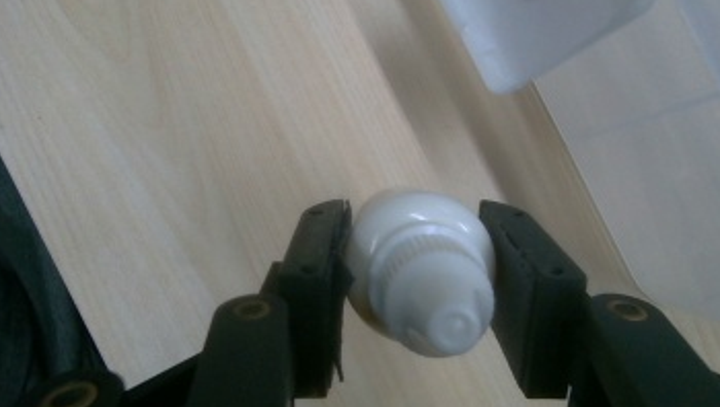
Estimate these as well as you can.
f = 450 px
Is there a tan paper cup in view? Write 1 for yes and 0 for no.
0

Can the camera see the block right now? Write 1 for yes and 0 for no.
0

Give the pixel coordinates of a small white plastic screw-cap bottle.
(424, 276)

